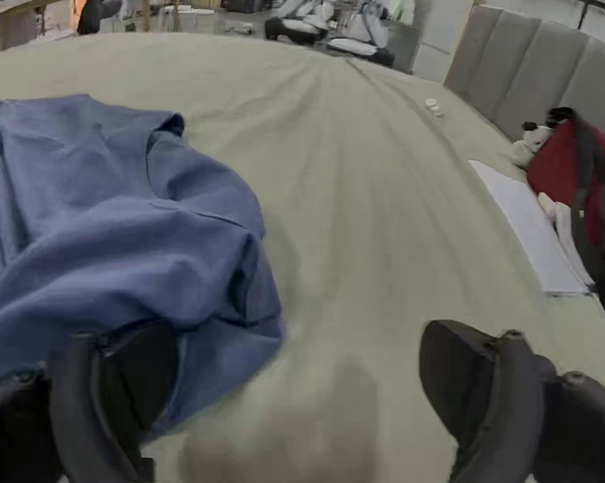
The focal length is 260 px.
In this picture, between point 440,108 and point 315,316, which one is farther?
point 440,108

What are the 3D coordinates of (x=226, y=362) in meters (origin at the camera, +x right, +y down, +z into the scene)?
(-0.035, 0.059, 0.116)

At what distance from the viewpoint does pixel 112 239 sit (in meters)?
0.084

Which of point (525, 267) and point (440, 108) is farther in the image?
point (440, 108)

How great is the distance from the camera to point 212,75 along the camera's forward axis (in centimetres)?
35.2

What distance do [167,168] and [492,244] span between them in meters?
0.285

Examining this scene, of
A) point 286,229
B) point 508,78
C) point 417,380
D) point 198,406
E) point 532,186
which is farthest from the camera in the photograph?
point 508,78

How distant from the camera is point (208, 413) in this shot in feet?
0.339

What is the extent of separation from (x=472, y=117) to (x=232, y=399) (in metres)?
0.721

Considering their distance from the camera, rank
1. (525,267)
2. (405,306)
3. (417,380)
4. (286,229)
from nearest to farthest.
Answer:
(417,380) < (405,306) < (286,229) < (525,267)

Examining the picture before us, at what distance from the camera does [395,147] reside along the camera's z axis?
301 millimetres

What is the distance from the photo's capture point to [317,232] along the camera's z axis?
0.611ft

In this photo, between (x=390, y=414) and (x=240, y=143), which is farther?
(x=240, y=143)

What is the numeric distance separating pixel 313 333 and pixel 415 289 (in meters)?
0.079

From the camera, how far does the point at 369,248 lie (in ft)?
0.613

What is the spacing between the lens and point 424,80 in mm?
703

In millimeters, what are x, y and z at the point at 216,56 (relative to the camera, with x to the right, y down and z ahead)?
(-185, -382, 440)

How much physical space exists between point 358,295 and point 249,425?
0.097 meters

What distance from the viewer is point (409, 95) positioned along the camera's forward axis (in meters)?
0.499

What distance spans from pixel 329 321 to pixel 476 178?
0.291m

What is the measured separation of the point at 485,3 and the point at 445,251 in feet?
3.133

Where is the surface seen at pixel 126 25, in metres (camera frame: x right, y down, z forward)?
(-1.854, -2.124, 1.653)

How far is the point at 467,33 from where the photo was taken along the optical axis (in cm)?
56.0
